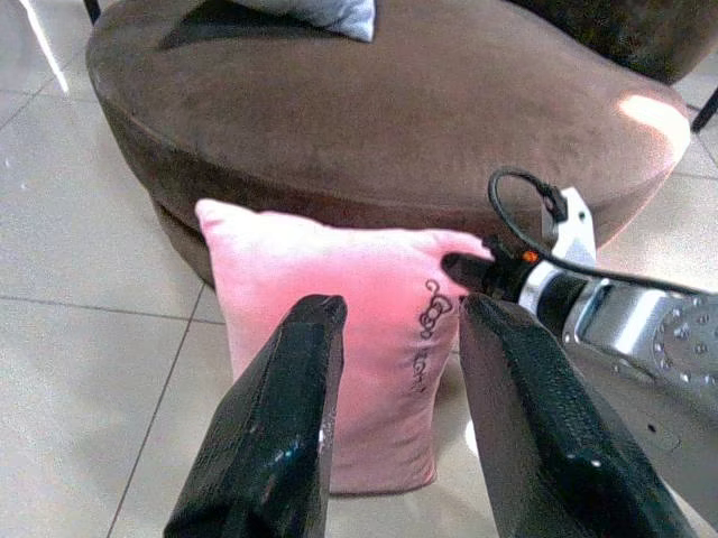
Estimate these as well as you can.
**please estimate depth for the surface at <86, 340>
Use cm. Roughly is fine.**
about 71 cm

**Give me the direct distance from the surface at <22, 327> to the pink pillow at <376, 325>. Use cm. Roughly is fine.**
about 63 cm

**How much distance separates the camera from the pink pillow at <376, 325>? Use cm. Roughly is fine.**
about 42 cm

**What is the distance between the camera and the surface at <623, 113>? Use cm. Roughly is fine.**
about 54 cm

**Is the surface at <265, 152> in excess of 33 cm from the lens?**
yes

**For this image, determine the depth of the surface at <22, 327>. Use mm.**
about 718 mm

